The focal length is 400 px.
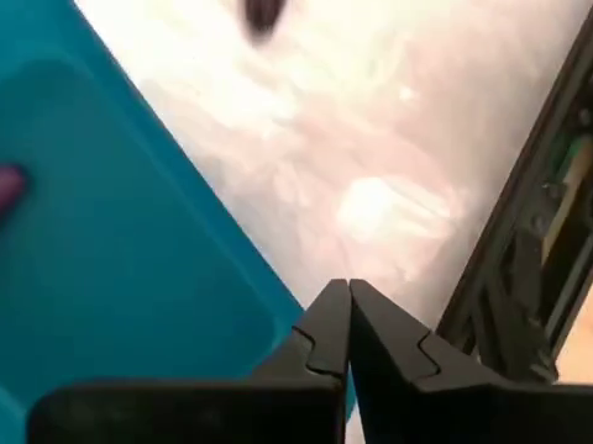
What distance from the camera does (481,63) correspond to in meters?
0.225

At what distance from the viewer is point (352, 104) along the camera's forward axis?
0.679 feet

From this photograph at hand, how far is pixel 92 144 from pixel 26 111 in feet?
0.089

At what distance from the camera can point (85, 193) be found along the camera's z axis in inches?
6.99

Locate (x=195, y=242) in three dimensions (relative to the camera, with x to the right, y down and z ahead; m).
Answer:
(-0.047, 0.010, 0.191)

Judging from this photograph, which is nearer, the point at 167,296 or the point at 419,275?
the point at 167,296

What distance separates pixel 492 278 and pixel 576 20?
17.1 cm

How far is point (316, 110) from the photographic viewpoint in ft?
0.663

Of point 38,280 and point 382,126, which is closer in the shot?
point 38,280

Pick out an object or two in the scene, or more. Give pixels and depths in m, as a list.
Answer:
- teal basket (77, 247): 0.178 m

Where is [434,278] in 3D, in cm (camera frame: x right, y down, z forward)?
(8.0, 3.3, 22.9)

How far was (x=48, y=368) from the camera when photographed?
17.9cm

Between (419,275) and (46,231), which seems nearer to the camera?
(46,231)

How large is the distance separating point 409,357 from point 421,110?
0.182 metres

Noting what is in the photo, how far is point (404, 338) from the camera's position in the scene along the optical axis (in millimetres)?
70

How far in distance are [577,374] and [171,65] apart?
0.308 meters

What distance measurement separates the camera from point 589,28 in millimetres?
212

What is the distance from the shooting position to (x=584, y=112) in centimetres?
21.5
